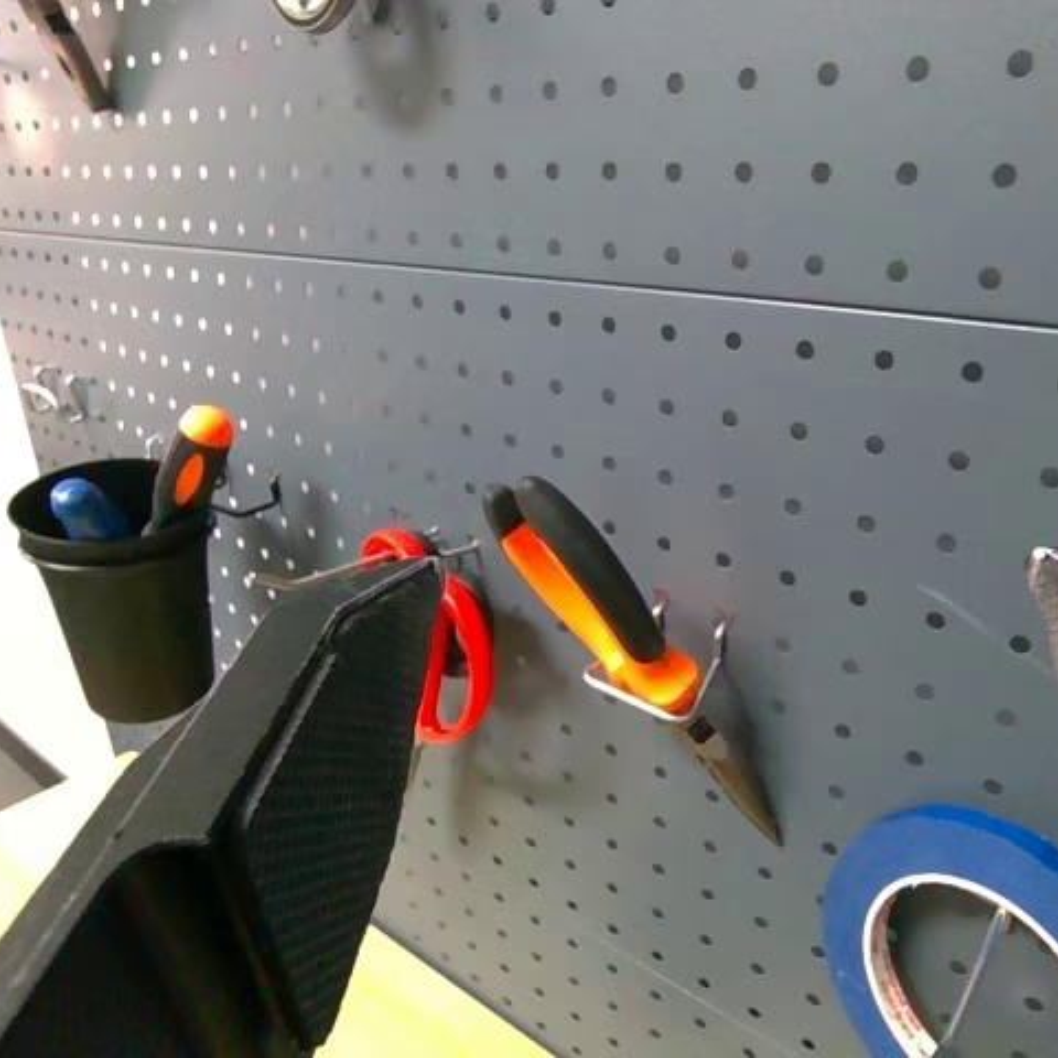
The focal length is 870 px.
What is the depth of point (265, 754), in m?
0.064
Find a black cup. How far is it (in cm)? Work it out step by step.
Location: (128, 596)
Endpoints: (58, 617), (206, 553)
Span in pixels = √((206 − 58)² + (617 − 553)²) = 161 px
Real span ≈ 7.5 cm
Depth = focal length × real span ÷ span in pixels = 870 × 7.5 ÷ 161 = 40.5 cm
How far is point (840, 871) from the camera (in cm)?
28.7
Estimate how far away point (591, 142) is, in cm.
26.8
